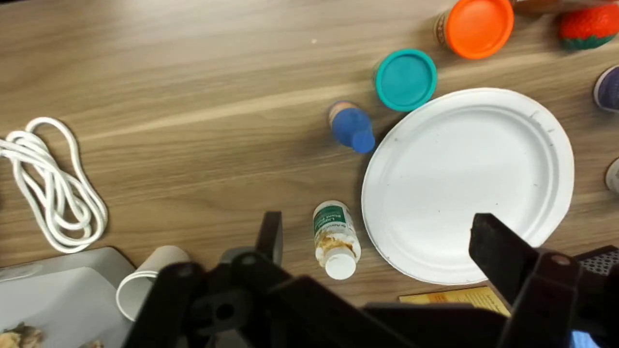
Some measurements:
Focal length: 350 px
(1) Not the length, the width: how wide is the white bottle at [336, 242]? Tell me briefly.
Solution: Somewhere near 3.8cm.
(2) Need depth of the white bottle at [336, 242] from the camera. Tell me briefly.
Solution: It's roughly 31.0cm from the lens.
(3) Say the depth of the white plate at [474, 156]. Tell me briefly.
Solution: Depth: 37.0cm.
